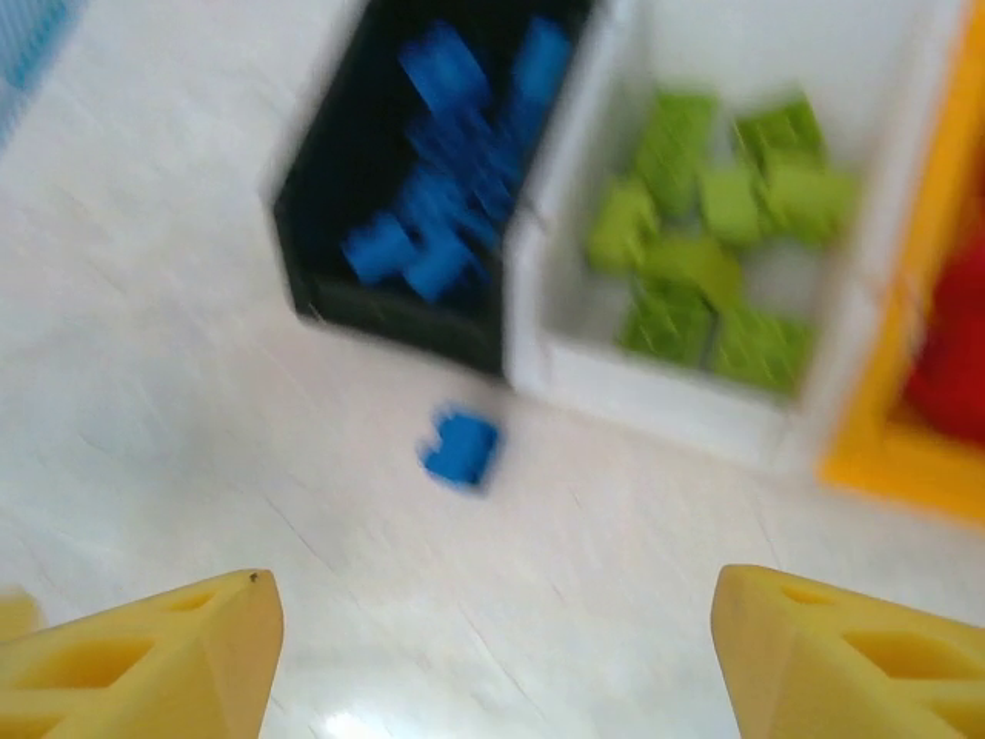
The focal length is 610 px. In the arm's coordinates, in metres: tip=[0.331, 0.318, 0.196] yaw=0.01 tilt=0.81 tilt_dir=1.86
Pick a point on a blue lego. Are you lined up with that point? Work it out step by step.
Blue lego: pixel (467, 447)
Going straight down, the gripper lands at: (610, 578)
Gap right in the picture ≈ -0.053 m
Gap up in the picture ≈ 0.055 m
Picture right, in the arm's axes = (cos(yaw), sin(yaw)) = (cos(0.01), sin(0.01)) = (1.000, 0.010)
Picture up, in the arm's axes = (-sin(yaw), cos(yaw)) = (-0.010, 1.000)
Move = gap right · picture right + gap up · picture up = -0.053 · (1.000, 0.010) + 0.055 · (-0.010, 1.000) = (-0.054, 0.054) m
New position = tip + move = (0.331, 0.318) + (-0.054, 0.054) = (0.277, 0.372) m
Length of the move = √((-0.054)² + 0.054²) = 0.076 m
Lined up (within 0.02 m)? 0.076 ≥ 0.02, so no
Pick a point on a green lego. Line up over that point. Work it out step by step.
Green lego: pixel (671, 153)
Going straight down, the gripper lands at: (610, 578)
Gap right in the picture ≈ 0.044 m
Gap up in the picture ≈ 0.187 m
Picture right, in the arm's axes = (cos(yaw), sin(yaw)) = (cos(0.01), sin(0.01)) = (1.000, 0.010)
Picture up, in the arm's axes = (-sin(yaw), cos(yaw)) = (-0.010, 1.000)
Move = gap right · picture right + gap up · picture up = 0.044 · (1.000, 0.010) + 0.187 · (-0.010, 1.000) = (0.042, 0.187) m
New position = tip + move = (0.331, 0.318) + (0.042, 0.187) = (0.373, 0.505) m
Length of the move = √(0.042² + 0.187²) = 0.192 m
Already lined up (within 0.02 m)? 0.192 ≥ 0.02, so no
